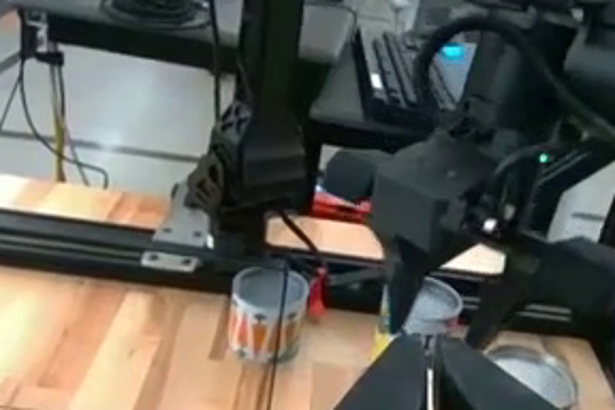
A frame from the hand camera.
Query: Tell me how wide the can near <263, 323> is. Report lengths in centimeters. Round it.
Result: 6cm
